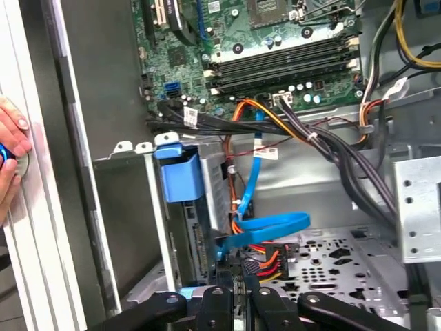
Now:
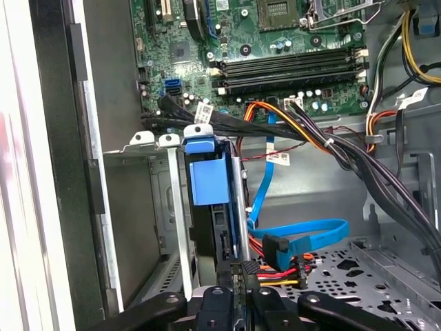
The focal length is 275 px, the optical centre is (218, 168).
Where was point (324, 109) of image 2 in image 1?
[317, 101]
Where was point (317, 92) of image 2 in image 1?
[308, 84]
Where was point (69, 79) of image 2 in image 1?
[60, 103]
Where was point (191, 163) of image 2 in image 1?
[162, 167]
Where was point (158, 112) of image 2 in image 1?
[160, 114]
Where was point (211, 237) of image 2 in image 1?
[184, 229]
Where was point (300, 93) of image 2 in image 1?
[291, 87]
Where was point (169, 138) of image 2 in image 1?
[144, 146]
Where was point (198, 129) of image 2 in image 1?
[167, 138]
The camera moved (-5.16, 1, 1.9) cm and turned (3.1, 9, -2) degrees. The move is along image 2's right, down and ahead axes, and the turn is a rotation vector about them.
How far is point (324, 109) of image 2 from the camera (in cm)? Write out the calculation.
Match in image 1: (317, 101)
Lens distortion: small
With the camera's turn undone = (317, 101) rotated by (-3.1, -9, 2) degrees = (272, 122)
Disparity in x = 272 - 324 = -52 px
Pixels from centre = 272 - 218 = 54 px
Depth = (focal length * move right - pixels from centre * move ahead) / disparity = (275 * (-5.16) - 54 * 1.9) / (-52) = (-1419 - 102.6) / (-52) = -1521.6 / (-52) = 29.3 cm
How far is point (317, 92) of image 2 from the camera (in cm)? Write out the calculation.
Match in image 1: (308, 84)
Lens distortion: small
With the camera's turn undone = (308, 84) rotated by (-3.1, -9, 2) degrees = (264, 105)
Disparity in x = 264 - 317 = -53 px
Pixels from centre = 264 - 218 = 46 px
Depth = (focal length * move right - pixels from centre * move ahead) / disparity = (275 * (-5.16) - 46 * 1.9) / (-53) = (-1419 - 87.4) / (-53) = -1506.4 / (-53) = 28.4 cm
